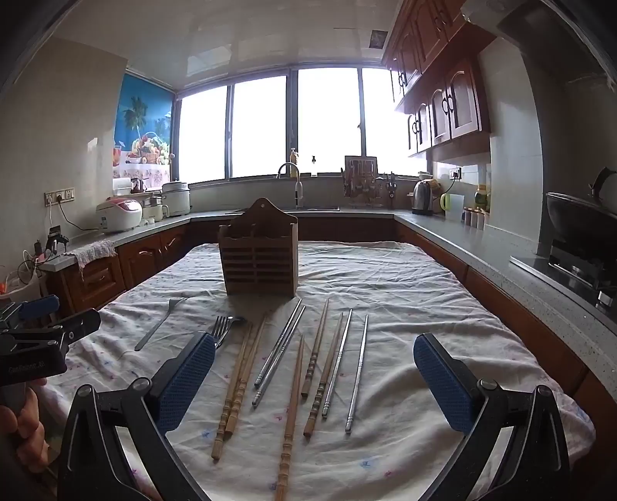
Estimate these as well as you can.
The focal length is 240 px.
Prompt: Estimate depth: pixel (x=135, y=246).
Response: 103.6 cm

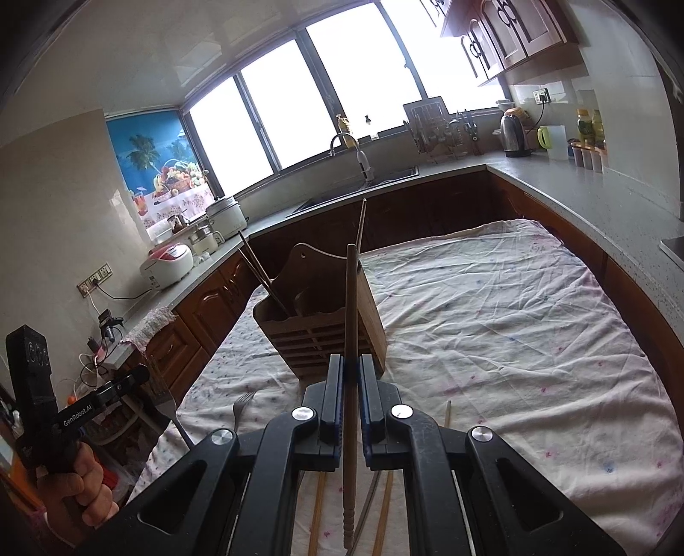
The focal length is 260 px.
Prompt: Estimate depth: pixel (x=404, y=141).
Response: 153.1 cm

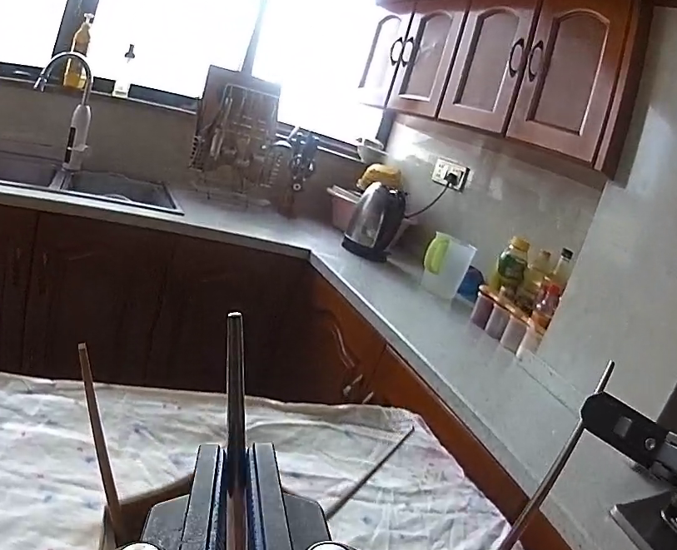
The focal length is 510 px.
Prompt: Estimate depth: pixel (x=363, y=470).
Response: 61.7 cm

